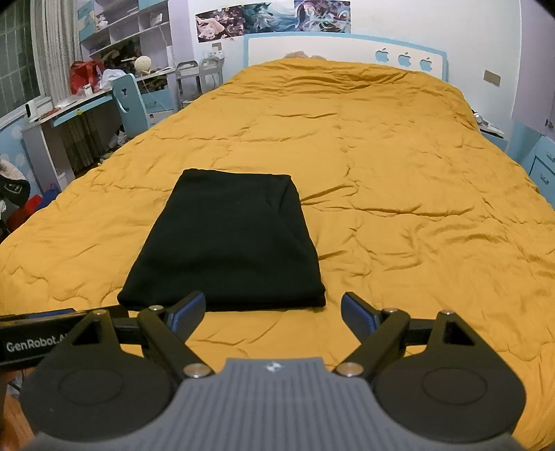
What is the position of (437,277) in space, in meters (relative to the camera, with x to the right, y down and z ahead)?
(0.255, 0.071, 0.342)

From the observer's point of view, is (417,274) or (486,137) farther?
(486,137)

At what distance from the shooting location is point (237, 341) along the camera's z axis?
0.28m

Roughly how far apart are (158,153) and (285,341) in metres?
0.69

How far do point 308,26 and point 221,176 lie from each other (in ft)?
5.88

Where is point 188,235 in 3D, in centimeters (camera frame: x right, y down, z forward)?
(-13.2, 0.5, 39.2)

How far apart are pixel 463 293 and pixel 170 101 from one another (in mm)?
2125

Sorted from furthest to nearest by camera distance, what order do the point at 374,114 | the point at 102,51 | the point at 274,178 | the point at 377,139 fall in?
the point at 102,51
the point at 374,114
the point at 377,139
the point at 274,178

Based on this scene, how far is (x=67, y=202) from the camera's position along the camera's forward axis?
1.752ft

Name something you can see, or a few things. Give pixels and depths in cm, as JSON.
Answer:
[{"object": "cluttered desk", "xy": [69, 107], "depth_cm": 143.8}, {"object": "headboard", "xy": [347, 48], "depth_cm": 154.1}]

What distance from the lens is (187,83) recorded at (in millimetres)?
1724

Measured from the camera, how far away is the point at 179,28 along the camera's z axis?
5.207ft

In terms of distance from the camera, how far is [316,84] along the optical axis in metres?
1.41

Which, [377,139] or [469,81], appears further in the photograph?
[469,81]

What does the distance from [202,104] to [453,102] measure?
1.54 m

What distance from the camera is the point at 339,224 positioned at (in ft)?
1.50

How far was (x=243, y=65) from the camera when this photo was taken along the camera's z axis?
1.81 meters

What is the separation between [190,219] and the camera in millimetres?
430
